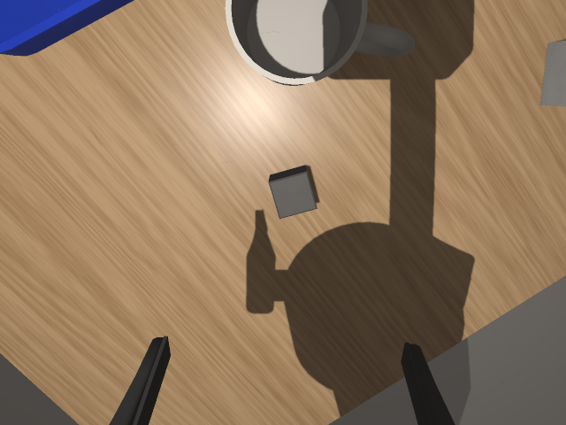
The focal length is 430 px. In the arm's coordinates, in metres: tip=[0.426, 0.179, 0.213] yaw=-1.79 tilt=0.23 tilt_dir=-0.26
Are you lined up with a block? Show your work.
Block: at (292, 191)
Spot straight below the gripper: (286, 199)
Gap right in the picture ≈ 0.005 m
Gap up in the picture ≈ 0.005 m
Picture right, in the arm's axes = (cos(yaw), sin(yaw)) = (cos(-1.79), sin(-1.79)) = (-0.217, -0.976)
Picture up, in the arm's axes = (-sin(yaw), cos(yaw)) = (0.976, -0.217)
Move = gap right × picture right + gap up × picture up = 0.005 × (-0.217, -0.976) + 0.005 × (0.976, -0.217) = (0.004, -0.006) m
Goal = tip + move = (0.426, 0.179) + (0.004, -0.006) = (0.430, 0.173) m
Length of the move = √(0.004² + (-0.006)²) = 0.007 m
Lined up (within 0.02 m)? 0.007 < 0.02, so yes
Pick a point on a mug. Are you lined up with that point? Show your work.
Mug: at (308, 36)
Spot straight below the gripper: (286, 199)
Gap right in the picture ≈ 0.013 m
Gap up in the picture ≈ 0.112 m
Picture right, in the arm's axes = (cos(yaw), sin(yaw)) = (cos(-1.79), sin(-1.79)) = (-0.217, -0.976)
Picture up, in the arm's axes = (-sin(yaw), cos(yaw)) = (0.976, -0.217)
Move = gap right × picture right + gap up × picture up = 0.013 × (-0.217, -0.976) + 0.112 × (0.976, -0.217) = (0.106, -0.037) m
Goal = tip + move = (0.426, 0.179) + (0.106, -0.037) = (0.532, 0.142) m
Length of the move = √(0.106² + (-0.037)²) = 0.112 m
Lined up (within 0.02 m)? 0.112 ≥ 0.02, so no
